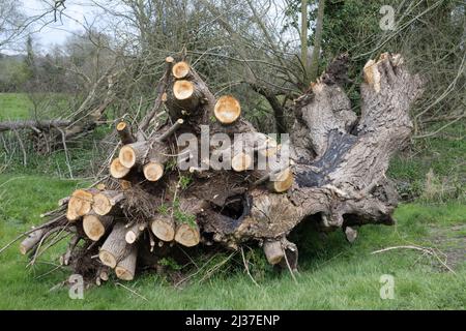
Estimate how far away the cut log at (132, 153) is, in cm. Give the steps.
Edges: (118, 153), (146, 153)
Real span ≈ 28.1 cm
Span in the image = 146 - 118 = 28 px
Focal length ≈ 560 px
Depth = focal length * real span / span in the image = 560 * 28.1 / 28 = 562.0 cm
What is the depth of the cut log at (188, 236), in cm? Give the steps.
Edges: (174, 236), (200, 236)
Real span ≈ 25.5 cm
Span in the image = 200 - 174 = 26 px
Depth = focal length * real span / span in the image = 560 * 25.5 / 26 = 549.2 cm
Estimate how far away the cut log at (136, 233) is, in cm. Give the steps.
Edges: (143, 223), (127, 243)
Real span ≈ 25.4 cm
Span in the image = sqrt((143 - 127)^2 + (243 - 223)^2) = 26 px
Depth = focal length * real span / span in the image = 560 * 25.4 / 26 = 547.1 cm
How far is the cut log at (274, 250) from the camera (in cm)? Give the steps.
Edges: (273, 239), (273, 264)
Real span ≈ 25.4 cm
Span in the image = 264 - 239 = 25 px
Depth = focal length * real span / span in the image = 560 * 25.4 / 25 = 569.0 cm
